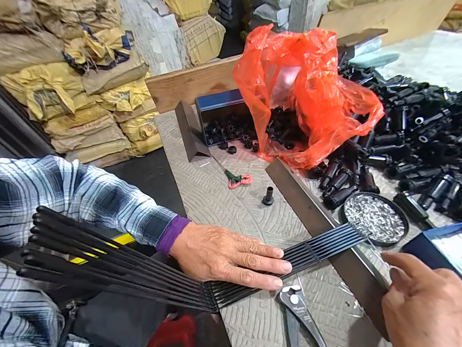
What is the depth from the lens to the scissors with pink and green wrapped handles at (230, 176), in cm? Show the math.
Edges: (211, 156), (251, 177)
Real size parallel to the image plane: about 9.1 cm
Size in the image = sqrt((251 - 211)^2 + (177 - 156)^2) = 45 px
Focal length: about 200 px
Depth = focal length * real size / size in the image = 200 * 9.1 / 45 = 40.4 cm
